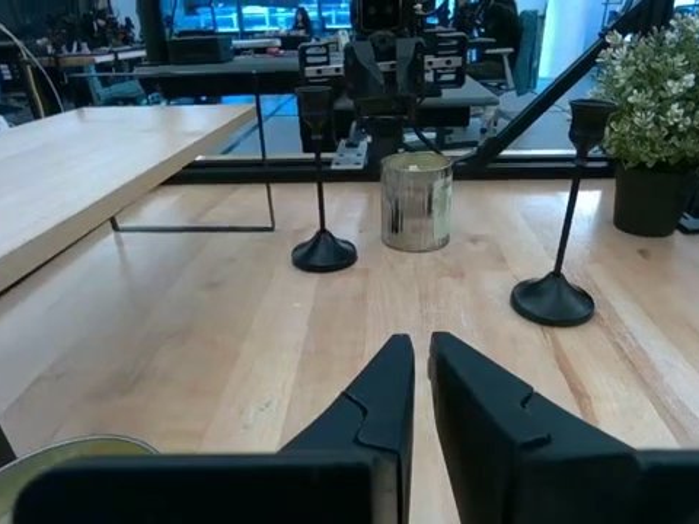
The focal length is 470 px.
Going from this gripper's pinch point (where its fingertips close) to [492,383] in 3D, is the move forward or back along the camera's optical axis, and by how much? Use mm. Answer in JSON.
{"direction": "back", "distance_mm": 33}

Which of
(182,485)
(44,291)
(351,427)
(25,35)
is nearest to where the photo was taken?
(182,485)

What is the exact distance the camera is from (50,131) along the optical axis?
1.341 feet

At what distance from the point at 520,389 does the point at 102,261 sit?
1.739 feet

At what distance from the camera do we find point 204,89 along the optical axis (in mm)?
1036

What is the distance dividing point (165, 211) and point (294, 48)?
91.6 centimetres

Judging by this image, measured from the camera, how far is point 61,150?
0.34 m

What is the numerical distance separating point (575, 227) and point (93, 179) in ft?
1.58

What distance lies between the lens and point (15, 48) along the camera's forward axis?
377.6 centimetres

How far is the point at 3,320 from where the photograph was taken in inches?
16.46

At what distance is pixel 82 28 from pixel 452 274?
16.031ft

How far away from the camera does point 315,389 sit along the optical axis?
12.60 inches

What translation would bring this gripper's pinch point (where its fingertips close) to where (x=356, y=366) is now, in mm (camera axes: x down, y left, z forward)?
(55, 10, 231)

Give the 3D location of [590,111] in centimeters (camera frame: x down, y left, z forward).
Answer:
(-10.4, -16.6, 31.6)

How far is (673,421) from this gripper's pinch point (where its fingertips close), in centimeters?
25.8

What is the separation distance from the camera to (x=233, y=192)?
27.42 inches

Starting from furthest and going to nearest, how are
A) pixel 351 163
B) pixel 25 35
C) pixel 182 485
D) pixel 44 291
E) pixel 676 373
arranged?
pixel 25 35 > pixel 351 163 > pixel 44 291 > pixel 676 373 > pixel 182 485

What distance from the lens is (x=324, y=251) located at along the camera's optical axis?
1.578 feet

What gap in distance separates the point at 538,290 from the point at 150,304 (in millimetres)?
341

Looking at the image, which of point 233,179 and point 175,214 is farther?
point 233,179

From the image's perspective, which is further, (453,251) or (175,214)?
(175,214)

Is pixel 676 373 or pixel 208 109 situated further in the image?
pixel 208 109

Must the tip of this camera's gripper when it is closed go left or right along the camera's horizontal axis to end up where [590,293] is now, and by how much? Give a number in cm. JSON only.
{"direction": "right", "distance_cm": 19.9}

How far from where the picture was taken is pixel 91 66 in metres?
4.29

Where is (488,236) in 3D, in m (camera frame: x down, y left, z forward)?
(-0.029, -0.157, 0.524)

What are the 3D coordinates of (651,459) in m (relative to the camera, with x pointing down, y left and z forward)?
(0.015, -0.023, 0.034)

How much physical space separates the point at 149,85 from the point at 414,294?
907 mm
